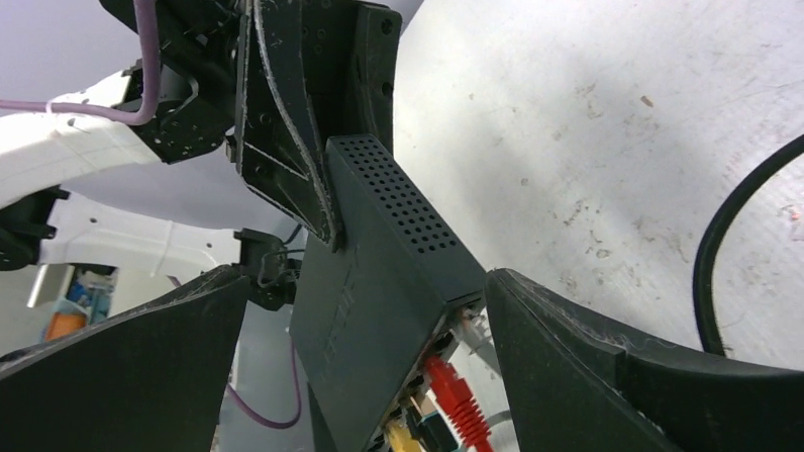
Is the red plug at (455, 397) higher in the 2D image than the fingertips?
No.

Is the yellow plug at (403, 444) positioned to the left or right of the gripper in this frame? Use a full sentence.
To reach the yellow plug at (403, 444), the hand has to go right.

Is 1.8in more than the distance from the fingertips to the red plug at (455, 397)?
No.

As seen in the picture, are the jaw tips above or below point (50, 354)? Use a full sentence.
In the picture, the jaw tips are above point (50, 354).

